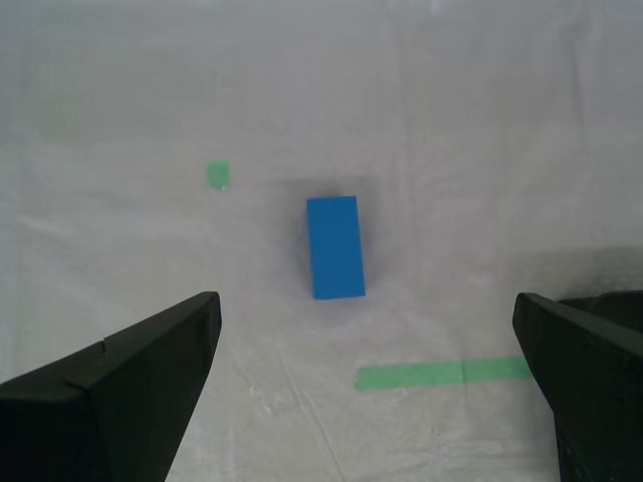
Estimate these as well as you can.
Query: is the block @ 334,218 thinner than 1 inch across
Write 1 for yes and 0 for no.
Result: 0
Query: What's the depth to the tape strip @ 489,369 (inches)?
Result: 13
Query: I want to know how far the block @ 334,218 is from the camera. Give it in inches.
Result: 12
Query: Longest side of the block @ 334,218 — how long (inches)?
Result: 3
